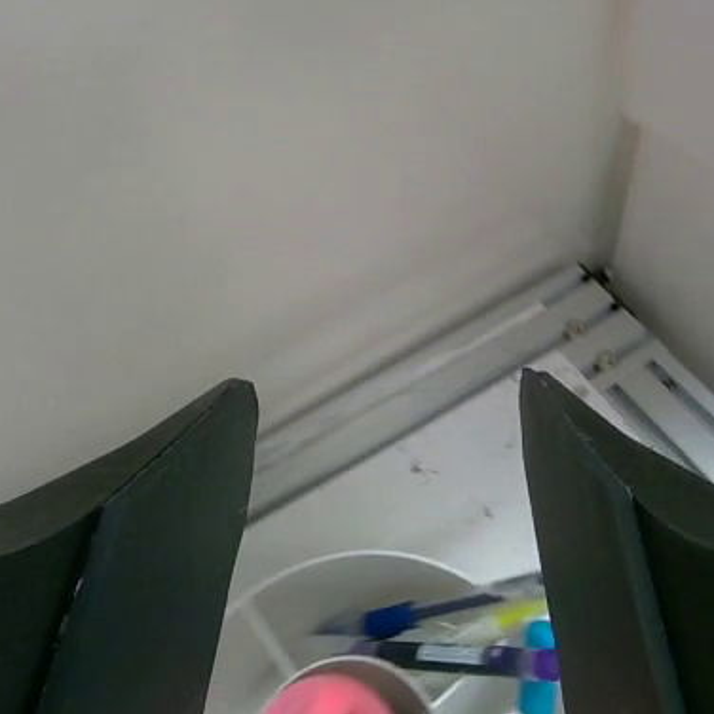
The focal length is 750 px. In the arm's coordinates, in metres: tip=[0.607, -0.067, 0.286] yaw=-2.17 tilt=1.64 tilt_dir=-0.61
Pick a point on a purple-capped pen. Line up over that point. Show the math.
Purple-capped pen: pixel (424, 657)
Where the gripper would land: (450, 637)
Offset right in the image ~ -0.009 m
Offset up in the image ~ -0.007 m
Image right, in the arm's axes = (cos(yaw), sin(yaw)) = (cos(-2.17), sin(-2.17)) = (-0.564, -0.826)
Image up, in the arm's axes = (-sin(yaw), cos(yaw)) = (0.826, -0.564)
Move = offset right * image right + offset up * image up = -0.009 * (-0.564, -0.826) + (-0.007) * (0.826, -0.564) = (-0.001, 0.011) m
New position = tip + move = (0.607, -0.067) + (-0.001, 0.011) = (0.606, -0.056) m
Distance to move = sqrt((-0.001)**2 + 0.011**2) = 0.011 m
Lined up before moving (within 0.02 m)? 0.011 < 0.02, so yes
